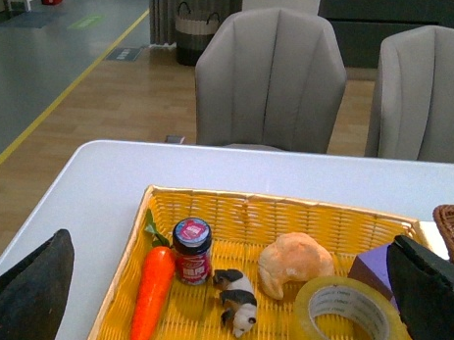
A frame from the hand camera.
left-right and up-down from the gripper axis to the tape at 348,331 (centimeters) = right: 17.3 / down: 32.0
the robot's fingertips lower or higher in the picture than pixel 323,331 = higher
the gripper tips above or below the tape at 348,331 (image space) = above
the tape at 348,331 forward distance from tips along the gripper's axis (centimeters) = 21.2
